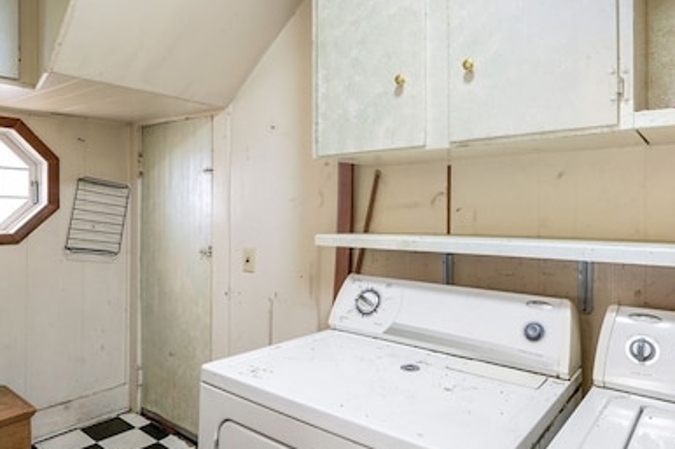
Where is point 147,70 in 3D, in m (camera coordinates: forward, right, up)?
(2.15, -0.82, 0.67)

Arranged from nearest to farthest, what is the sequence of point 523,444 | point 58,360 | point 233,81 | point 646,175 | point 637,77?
1. point 523,444
2. point 637,77
3. point 646,175
4. point 233,81
5. point 58,360

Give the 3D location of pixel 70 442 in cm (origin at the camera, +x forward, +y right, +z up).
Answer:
(277, -147, -120)

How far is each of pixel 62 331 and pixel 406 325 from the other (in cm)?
225

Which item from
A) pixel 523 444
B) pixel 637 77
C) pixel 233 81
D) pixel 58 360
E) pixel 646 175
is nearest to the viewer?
pixel 523 444

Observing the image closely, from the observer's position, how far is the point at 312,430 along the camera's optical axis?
1.09 meters

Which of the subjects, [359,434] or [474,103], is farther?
[474,103]

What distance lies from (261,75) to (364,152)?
3.41 ft

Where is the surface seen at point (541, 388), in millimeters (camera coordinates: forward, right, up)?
(1205, 498, -400)

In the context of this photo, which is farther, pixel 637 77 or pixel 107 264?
pixel 107 264

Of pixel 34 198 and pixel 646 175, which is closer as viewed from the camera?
pixel 646 175

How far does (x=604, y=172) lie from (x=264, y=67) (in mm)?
1588

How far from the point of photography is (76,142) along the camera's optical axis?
2.88m

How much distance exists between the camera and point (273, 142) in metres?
2.34

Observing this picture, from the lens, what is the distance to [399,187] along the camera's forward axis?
1.90 m

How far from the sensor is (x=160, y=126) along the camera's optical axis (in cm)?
298

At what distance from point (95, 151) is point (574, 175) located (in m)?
2.64

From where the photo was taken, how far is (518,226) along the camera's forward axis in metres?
1.60

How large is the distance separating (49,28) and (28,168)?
113 cm

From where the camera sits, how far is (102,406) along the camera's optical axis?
10.0ft

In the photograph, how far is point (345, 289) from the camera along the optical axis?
1.79m

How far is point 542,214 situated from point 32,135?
8.60 feet

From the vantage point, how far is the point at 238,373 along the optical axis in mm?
1306
